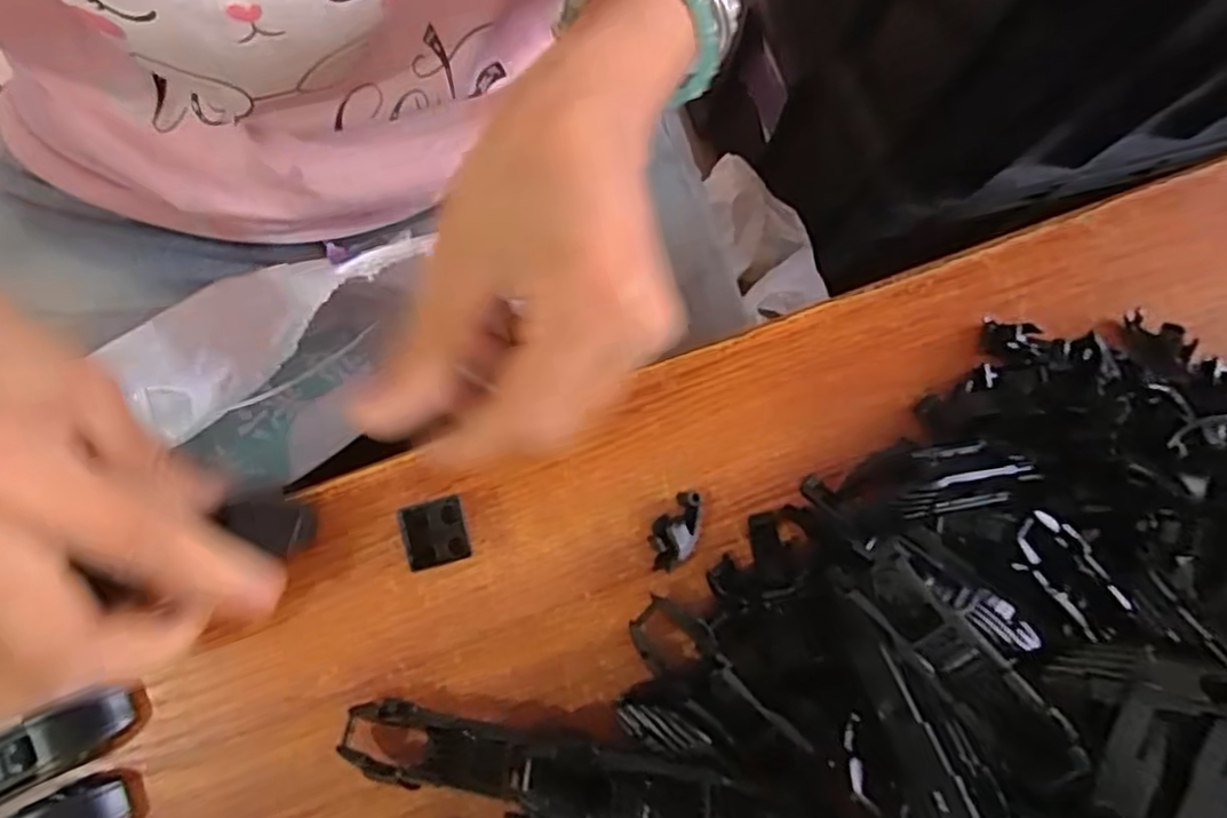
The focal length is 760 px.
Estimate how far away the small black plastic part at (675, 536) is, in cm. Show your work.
Endpoints: (683, 492), (667, 572)
True span ≈ 2.6 cm
Span in the image = √((683 - 667)² + (572 - 492)²) = 82 px
Depth = focal length × true span / span in the image = 760 × 2.6 / 82 = 24.1 cm
